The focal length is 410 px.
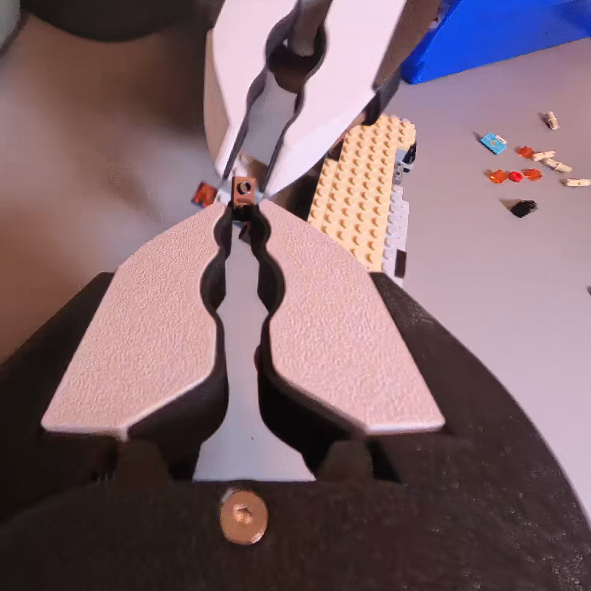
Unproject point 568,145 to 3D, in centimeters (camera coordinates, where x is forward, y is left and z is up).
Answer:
(32.1, -20.1, 11.9)

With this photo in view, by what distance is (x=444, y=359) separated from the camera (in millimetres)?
82

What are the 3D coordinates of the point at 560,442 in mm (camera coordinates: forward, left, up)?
(208, -112, -59)

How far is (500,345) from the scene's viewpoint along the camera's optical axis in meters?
0.224

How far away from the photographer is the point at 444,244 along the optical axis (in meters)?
0.247

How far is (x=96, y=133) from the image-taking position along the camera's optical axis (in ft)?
0.733

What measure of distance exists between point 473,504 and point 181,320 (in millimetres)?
55

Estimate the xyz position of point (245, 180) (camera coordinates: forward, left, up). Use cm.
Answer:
(13.3, 1.8, 4.1)

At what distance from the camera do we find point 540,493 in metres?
0.066

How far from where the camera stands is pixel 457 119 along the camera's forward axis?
307 millimetres

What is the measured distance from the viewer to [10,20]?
20.9cm

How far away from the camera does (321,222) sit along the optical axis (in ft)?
0.683

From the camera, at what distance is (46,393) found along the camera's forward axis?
67 mm
